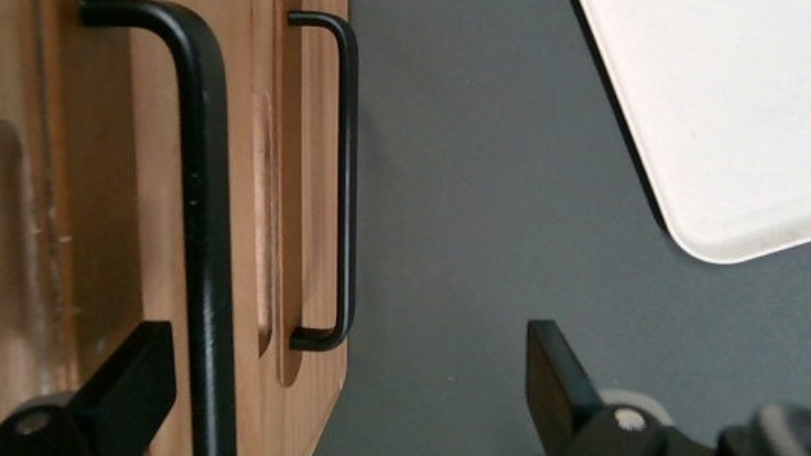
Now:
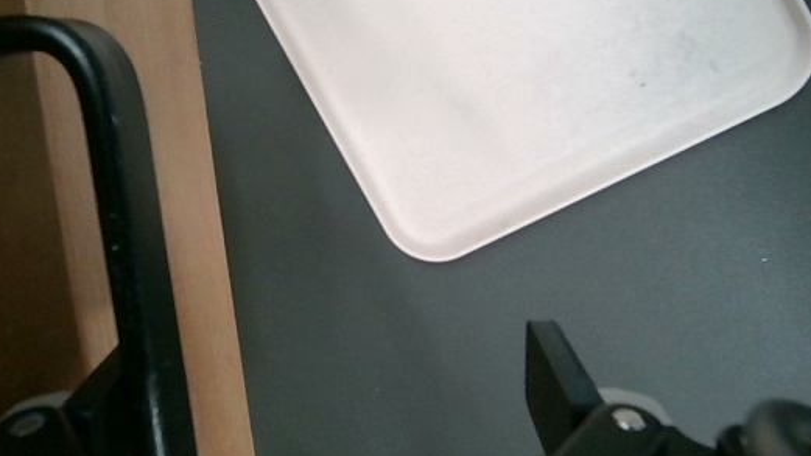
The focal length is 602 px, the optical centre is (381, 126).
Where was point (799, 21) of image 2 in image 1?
out of view
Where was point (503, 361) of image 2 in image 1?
[761, 371]
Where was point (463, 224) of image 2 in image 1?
[745, 230]
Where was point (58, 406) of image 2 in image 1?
on the gripper
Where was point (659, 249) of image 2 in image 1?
out of view
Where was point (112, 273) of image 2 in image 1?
on the gripper
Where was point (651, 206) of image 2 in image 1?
out of view
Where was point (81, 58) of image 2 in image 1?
moved
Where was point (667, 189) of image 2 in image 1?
out of view
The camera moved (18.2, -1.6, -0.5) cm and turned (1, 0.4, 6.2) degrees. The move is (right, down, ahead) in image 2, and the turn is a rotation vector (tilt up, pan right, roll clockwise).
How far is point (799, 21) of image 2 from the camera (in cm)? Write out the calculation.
In image 1: out of view, so can't triangulate
Depth by eye ~ 32.8 cm
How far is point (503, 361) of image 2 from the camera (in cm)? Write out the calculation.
In image 1: (761, 371)
Lens distortion: small
Without the rotation = (761, 371) rotated by (-1, -0.4, -6.2) degrees = (782, 340)
Shift in x = 782 - 503 = 279 px
Pixels from centre = 782 - 381 = 401 px
Depth = (focal length * move right - pixels from centre * move ahead) / shift = (602 * 18.2 - 401 * (-0.5)) / 279 = (10956.4 - (-200.5)) / 279 = 11156.9 / 279 = 40.0 cm
